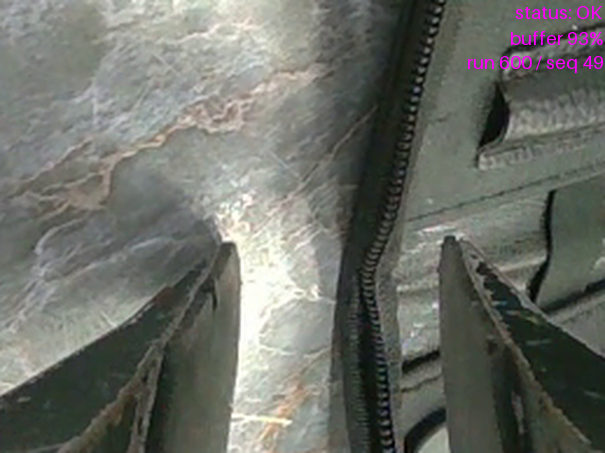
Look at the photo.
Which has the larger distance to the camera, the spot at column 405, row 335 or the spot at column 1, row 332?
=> The spot at column 405, row 335
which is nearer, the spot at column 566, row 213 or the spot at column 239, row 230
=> The spot at column 239, row 230
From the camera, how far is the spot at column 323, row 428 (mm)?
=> 194 mm
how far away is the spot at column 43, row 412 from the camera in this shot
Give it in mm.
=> 83 mm
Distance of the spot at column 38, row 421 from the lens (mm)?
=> 81 mm
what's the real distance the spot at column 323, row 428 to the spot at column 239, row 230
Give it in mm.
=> 61 mm
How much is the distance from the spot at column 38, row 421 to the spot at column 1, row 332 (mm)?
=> 58 mm
